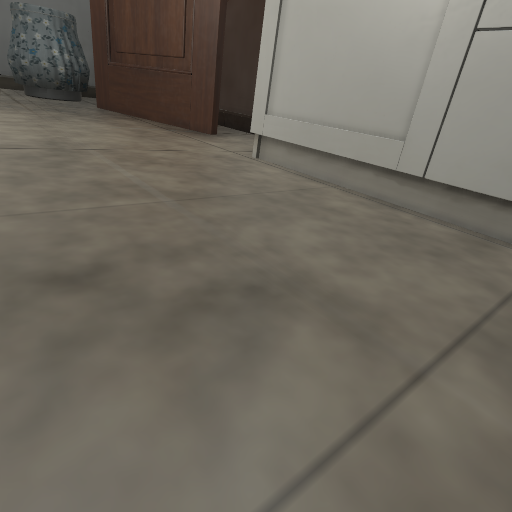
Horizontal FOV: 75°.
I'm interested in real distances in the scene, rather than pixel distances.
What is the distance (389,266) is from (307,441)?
0.923 feet

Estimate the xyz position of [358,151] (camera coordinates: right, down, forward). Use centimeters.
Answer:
(22.1, -22.5, 71.4)

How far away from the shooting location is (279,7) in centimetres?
80.6

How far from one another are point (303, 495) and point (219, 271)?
0.716 feet

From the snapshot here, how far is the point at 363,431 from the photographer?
0.19m

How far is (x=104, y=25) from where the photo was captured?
1508 mm

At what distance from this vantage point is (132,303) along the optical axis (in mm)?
275

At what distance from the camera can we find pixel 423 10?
0.58m

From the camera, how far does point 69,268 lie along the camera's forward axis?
311 millimetres

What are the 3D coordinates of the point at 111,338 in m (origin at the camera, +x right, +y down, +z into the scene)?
(-0.103, 0.059, 0.235)

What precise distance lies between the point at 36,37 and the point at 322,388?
2272 mm

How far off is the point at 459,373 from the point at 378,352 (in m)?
0.06

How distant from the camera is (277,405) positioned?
0.664ft

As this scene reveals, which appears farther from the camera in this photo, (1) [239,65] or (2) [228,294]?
(1) [239,65]

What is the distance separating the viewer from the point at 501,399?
232mm

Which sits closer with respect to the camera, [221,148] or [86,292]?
[86,292]

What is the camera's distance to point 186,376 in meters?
0.21

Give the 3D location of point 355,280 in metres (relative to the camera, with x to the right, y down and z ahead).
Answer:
(0.110, 0.027, 0.366)

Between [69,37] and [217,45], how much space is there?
3.847 feet

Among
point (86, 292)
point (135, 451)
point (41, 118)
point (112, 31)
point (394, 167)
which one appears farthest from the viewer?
point (112, 31)

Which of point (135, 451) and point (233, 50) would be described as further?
point (233, 50)

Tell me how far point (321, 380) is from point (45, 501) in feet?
0.53

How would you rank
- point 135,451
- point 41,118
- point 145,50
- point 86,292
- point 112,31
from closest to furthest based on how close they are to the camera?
point 135,451 < point 86,292 < point 41,118 < point 145,50 < point 112,31
